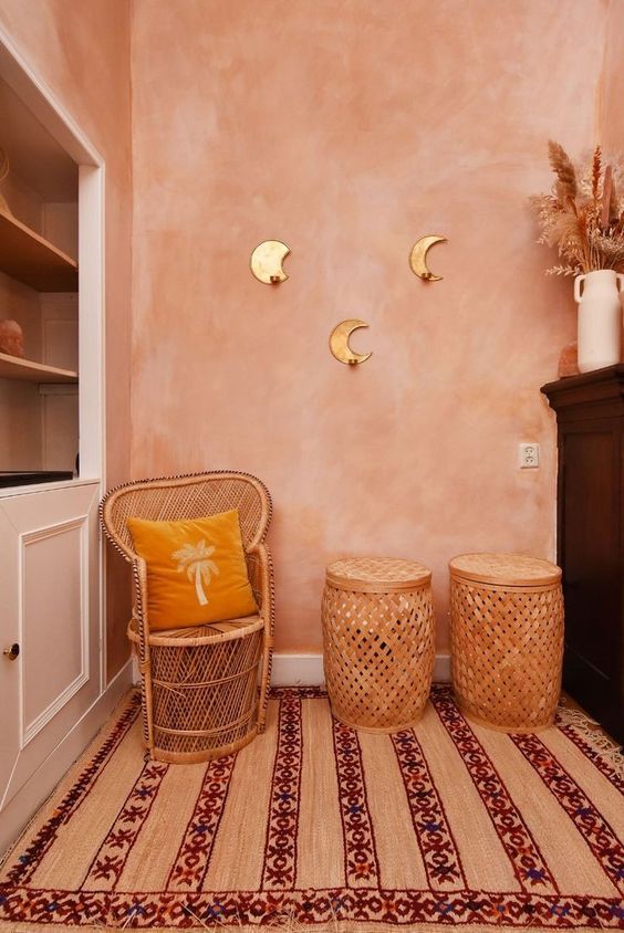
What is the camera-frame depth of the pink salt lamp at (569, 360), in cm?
212.1
